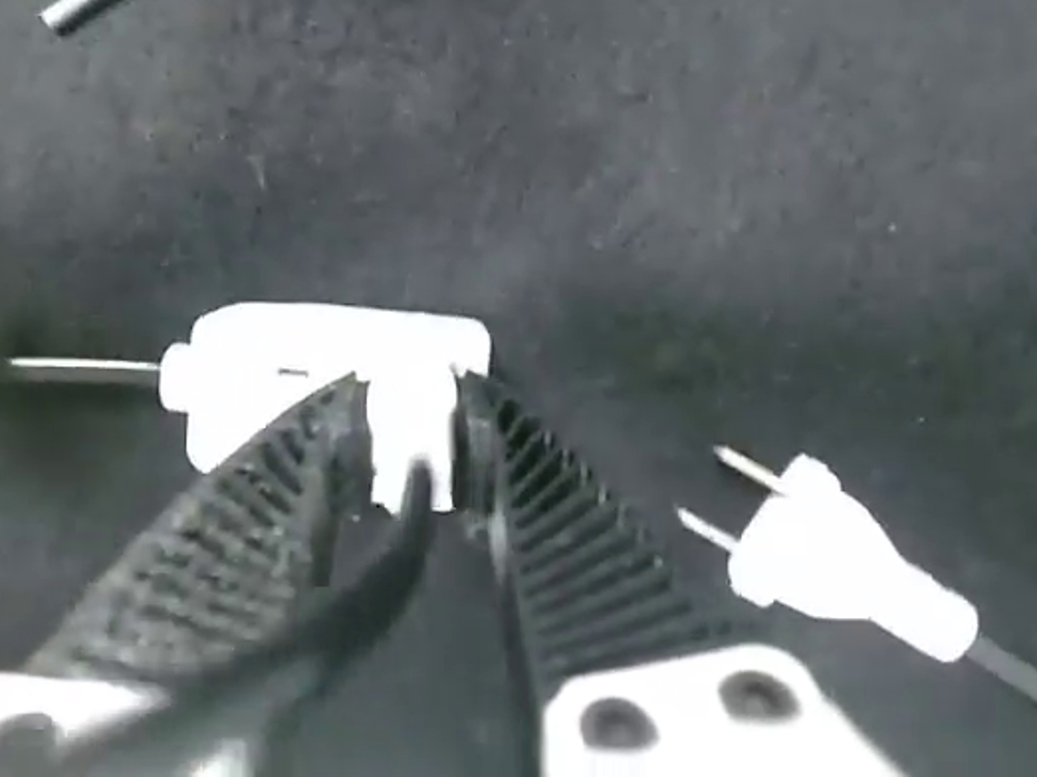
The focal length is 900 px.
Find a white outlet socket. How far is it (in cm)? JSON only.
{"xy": [260, 371], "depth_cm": 15.1}
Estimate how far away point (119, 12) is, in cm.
16.5
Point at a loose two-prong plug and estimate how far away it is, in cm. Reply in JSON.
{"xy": [825, 561], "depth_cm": 15.3}
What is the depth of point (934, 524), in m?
0.152
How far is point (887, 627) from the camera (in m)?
0.155
